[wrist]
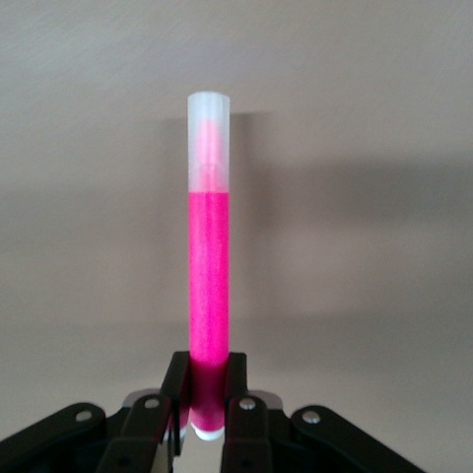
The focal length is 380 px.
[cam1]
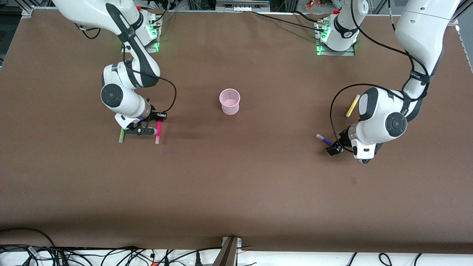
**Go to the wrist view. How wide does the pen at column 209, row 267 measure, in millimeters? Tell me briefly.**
The pen at column 209, row 267: about 15 mm.

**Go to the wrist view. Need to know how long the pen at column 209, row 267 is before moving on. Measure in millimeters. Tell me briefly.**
About 128 mm, I think.

